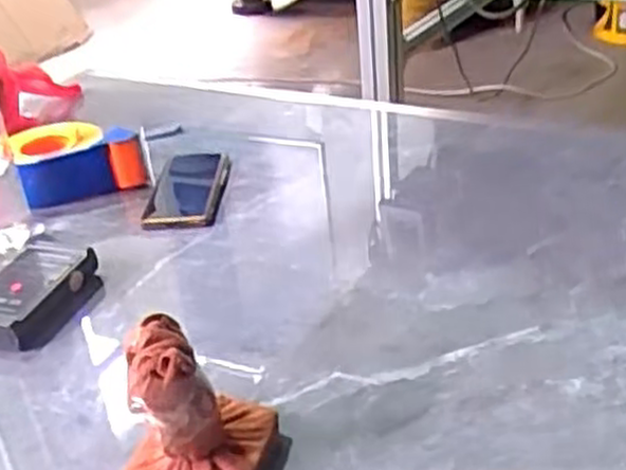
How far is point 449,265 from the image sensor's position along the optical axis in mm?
774

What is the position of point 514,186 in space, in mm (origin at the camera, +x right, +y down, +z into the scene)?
(222, -53, 905)

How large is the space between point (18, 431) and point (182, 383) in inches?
7.34

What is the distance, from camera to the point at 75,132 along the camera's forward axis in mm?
956

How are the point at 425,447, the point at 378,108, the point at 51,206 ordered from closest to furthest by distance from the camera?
1. the point at 425,447
2. the point at 51,206
3. the point at 378,108

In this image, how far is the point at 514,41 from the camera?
203.8 centimetres

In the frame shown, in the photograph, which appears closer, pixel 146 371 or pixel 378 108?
pixel 146 371

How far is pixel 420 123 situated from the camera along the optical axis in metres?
1.072

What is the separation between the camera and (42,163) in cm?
92.7

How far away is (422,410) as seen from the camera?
613mm

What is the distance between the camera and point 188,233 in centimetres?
85.9

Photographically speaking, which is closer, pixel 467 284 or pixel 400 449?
pixel 400 449

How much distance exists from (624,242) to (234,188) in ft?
1.372

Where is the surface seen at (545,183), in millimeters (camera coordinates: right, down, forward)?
(253, -56, 894)

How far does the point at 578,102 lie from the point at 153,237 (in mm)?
1469

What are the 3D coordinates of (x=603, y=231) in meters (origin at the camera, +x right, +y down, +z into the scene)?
(0.285, -0.004, 0.801)

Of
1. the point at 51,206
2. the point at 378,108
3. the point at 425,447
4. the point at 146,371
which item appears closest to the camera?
the point at 146,371

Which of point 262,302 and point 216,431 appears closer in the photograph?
point 216,431

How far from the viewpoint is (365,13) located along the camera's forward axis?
1600 millimetres

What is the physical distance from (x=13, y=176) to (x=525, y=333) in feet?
1.761

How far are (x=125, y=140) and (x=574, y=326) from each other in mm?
531

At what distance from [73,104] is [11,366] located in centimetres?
58.6

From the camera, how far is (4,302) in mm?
727
